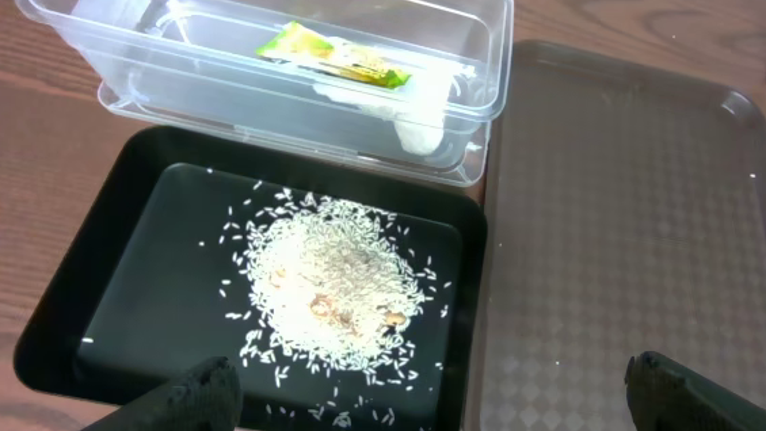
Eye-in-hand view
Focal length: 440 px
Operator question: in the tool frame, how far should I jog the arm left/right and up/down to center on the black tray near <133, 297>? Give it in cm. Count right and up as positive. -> -21.0, -11.2
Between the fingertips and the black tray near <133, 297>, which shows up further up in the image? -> the black tray near <133, 297>
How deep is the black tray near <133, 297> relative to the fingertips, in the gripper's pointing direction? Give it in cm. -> 18.3
